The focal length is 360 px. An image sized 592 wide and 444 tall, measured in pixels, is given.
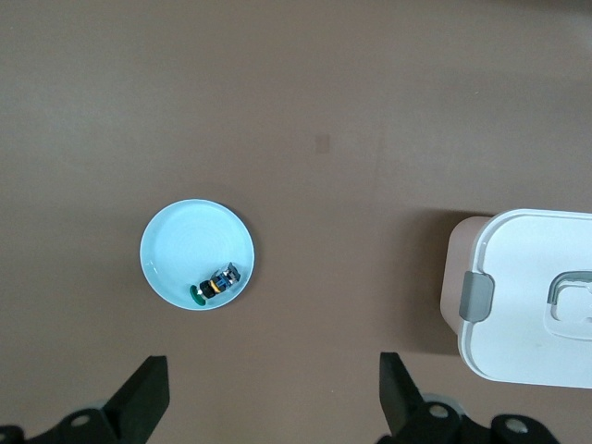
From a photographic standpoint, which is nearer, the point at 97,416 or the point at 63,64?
the point at 97,416

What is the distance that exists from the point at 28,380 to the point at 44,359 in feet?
0.164

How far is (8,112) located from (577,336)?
889 mm

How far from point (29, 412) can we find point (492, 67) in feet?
3.216

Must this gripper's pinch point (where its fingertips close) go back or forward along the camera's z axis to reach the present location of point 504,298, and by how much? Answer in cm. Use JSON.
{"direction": "forward", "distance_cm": 29.0}

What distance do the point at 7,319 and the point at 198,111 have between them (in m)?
0.481

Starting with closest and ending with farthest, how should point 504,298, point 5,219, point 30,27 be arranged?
point 504,298 → point 30,27 → point 5,219

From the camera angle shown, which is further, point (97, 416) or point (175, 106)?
point (175, 106)

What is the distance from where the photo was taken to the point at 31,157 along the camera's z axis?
572 millimetres

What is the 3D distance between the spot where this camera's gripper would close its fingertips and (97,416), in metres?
0.077

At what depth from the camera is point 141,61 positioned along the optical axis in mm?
555

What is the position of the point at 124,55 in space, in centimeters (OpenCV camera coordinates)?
(-27.2, -26.5, 55.4)

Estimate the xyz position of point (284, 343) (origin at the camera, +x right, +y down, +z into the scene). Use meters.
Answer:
(-0.025, 0.204, 0.622)

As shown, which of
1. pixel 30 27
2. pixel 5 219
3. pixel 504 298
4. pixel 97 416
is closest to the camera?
pixel 97 416

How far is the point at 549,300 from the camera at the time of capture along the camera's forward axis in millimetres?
457

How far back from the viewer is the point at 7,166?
1.879ft

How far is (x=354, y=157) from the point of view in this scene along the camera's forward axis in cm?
58.2

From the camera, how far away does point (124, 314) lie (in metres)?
0.609

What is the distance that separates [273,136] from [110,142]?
0.858ft

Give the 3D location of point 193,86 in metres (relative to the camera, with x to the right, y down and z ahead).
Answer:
(-0.166, -0.220, 0.562)

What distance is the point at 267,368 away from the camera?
62.8cm

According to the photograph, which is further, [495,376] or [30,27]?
[30,27]

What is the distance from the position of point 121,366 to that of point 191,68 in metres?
0.516

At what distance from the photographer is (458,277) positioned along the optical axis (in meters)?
0.515

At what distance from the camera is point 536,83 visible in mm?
573

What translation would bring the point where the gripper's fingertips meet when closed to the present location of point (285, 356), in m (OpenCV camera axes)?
(-0.014, 0.166, 0.461)

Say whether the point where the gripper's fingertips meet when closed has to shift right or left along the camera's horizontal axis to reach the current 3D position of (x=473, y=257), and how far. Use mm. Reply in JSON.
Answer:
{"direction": "right", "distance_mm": 233}
